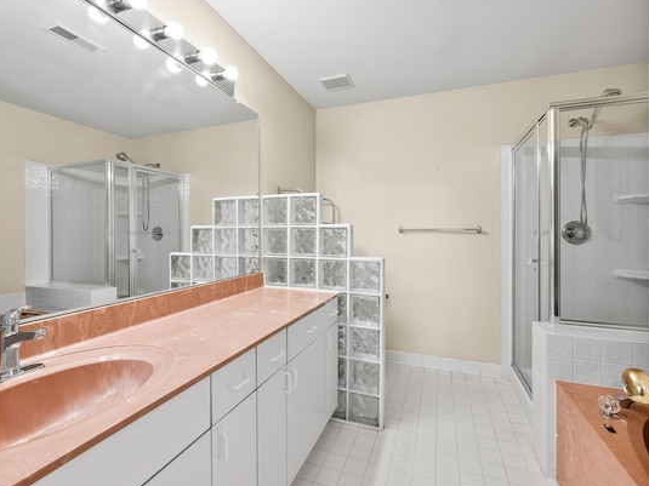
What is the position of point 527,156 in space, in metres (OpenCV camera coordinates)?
(1.43, -0.61, 2.30)

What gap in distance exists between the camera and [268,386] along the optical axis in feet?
3.90

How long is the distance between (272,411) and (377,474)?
2.53 feet

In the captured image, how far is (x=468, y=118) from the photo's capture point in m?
2.62

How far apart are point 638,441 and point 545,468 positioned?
1.93 feet

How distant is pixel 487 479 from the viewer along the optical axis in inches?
60.8

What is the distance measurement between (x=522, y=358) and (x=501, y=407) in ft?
1.35

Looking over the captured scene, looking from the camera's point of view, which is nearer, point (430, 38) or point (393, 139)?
point (430, 38)

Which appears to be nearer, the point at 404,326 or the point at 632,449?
the point at 632,449

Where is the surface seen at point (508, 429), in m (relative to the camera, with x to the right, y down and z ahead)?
(1.10, 1.11, 1.92)

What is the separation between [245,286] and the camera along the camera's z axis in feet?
6.46

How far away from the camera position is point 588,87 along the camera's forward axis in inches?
92.1

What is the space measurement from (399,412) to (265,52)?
8.28 feet

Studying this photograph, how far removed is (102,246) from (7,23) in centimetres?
71

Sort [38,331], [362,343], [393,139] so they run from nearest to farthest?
1. [38,331]
2. [362,343]
3. [393,139]

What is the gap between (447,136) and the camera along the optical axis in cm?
267

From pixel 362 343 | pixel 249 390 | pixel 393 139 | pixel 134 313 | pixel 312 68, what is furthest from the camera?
pixel 393 139

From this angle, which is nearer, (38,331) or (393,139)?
(38,331)

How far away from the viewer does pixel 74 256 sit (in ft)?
3.66

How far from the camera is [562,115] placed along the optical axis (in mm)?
1807

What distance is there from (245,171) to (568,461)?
7.12 ft

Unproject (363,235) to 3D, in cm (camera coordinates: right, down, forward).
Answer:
(35, -6, 292)

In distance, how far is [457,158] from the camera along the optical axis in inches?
104
